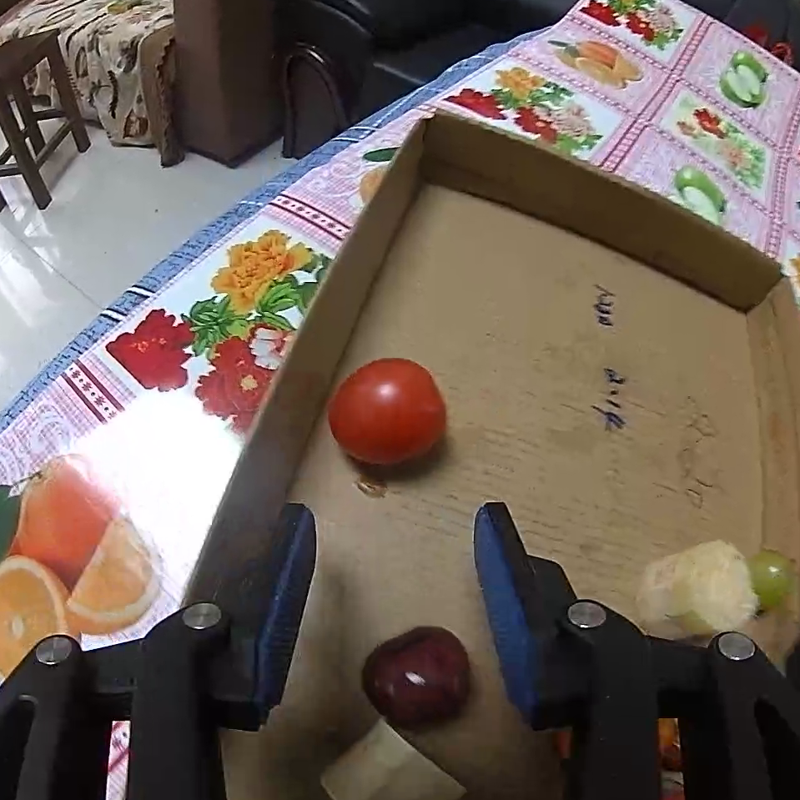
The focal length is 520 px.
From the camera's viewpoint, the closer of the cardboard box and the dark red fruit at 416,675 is the dark red fruit.
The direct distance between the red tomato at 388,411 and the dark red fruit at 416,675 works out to 7.3 cm.
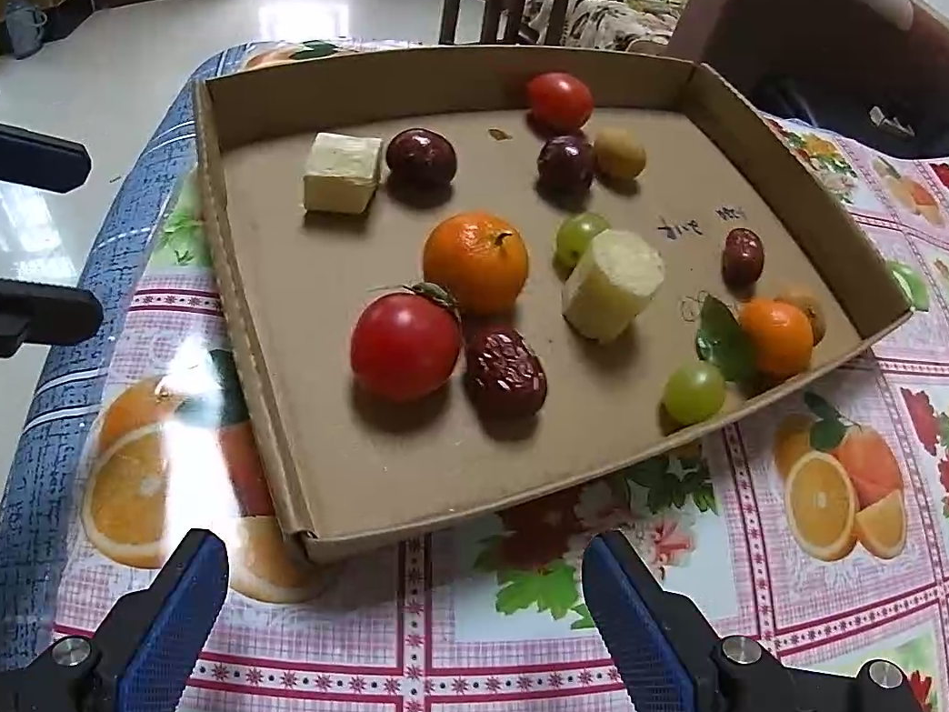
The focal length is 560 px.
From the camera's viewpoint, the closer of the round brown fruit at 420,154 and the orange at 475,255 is the orange.
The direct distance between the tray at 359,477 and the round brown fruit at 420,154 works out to 12.9 cm.
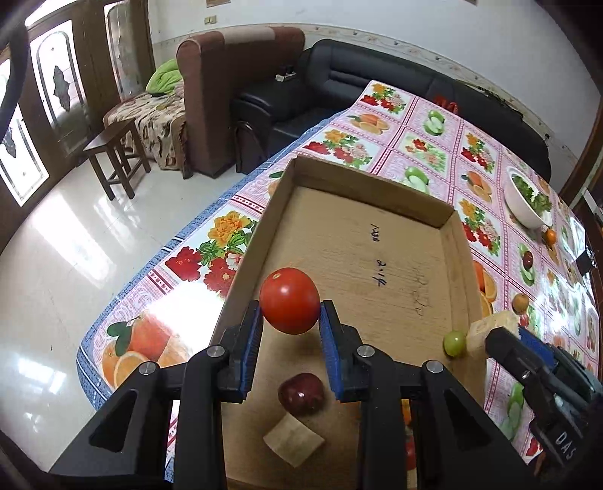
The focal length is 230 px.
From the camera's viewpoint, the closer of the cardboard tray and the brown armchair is the cardboard tray.
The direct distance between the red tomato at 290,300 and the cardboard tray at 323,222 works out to 14.1 cm.
